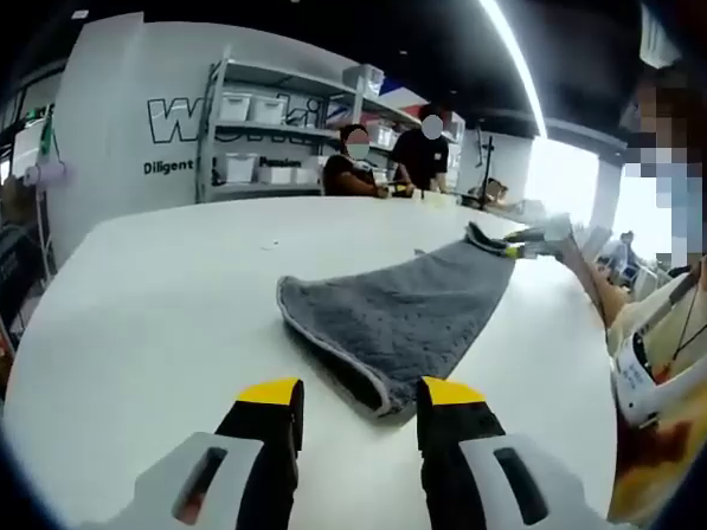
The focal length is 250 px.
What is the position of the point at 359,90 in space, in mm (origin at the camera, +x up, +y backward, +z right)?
(1874, -2222, 55)

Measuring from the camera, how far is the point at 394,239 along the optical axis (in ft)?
1.917

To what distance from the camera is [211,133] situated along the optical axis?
1494 millimetres

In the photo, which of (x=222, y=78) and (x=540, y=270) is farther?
(x=222, y=78)

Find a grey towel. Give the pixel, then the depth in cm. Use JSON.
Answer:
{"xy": [396, 314], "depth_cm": 25.6}

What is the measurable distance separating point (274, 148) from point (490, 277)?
2.765 meters

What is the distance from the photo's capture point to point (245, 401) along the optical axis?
0.084 metres

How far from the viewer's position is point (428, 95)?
12.247 feet

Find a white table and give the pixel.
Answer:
(129, 295)

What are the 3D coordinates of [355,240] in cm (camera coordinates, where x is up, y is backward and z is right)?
(5.2, -54.1, 0.5)

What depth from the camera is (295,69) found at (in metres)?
2.238

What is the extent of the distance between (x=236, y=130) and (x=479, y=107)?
4358mm

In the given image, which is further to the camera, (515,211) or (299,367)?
(515,211)

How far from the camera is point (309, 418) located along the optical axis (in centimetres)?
14.4

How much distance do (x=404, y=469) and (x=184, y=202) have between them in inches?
105.53

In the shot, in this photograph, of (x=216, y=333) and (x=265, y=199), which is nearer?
(x=216, y=333)

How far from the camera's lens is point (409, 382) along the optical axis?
165mm

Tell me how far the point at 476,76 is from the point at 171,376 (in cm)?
426.5

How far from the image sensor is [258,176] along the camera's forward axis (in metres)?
2.303
